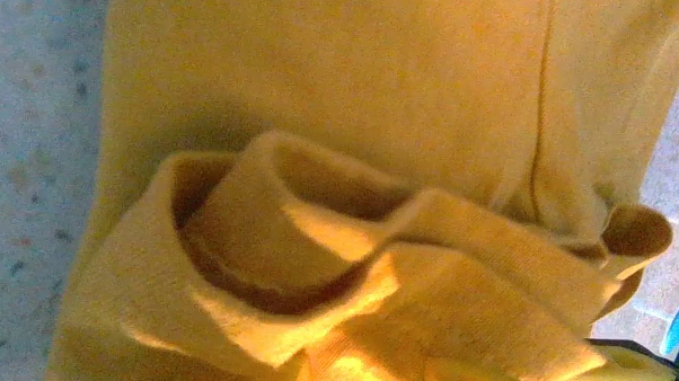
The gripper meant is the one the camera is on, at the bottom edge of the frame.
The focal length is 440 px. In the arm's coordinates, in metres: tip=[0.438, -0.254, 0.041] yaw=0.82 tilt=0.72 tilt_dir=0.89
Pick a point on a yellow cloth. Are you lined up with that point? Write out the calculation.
Yellow cloth: pixel (494, 86)
Spot straight below the gripper: (366, 379)
Error right in the picture ≈ 0.051 m
Error up in the picture ≈ 0.055 m
Picture right, in the arm's axes = (cos(yaw), sin(yaw)) = (cos(0.82), sin(0.82)) = (0.682, 0.731)
Picture up, in the arm's axes = (-sin(yaw), cos(yaw)) = (-0.731, 0.682)
Move = error right · picture right + error up · picture up = 0.051 · (0.682, 0.731) + 0.055 · (-0.731, 0.682) = (-0.005, 0.075) m
New position = tip + move = (0.438, -0.254) + (-0.005, 0.075) = (0.433, -0.179) m
Distance to move = √((-0.005)² + 0.075²) = 0.075 m
Lined up (within 0.02 m)? 0.075 ≥ 0.02, so no
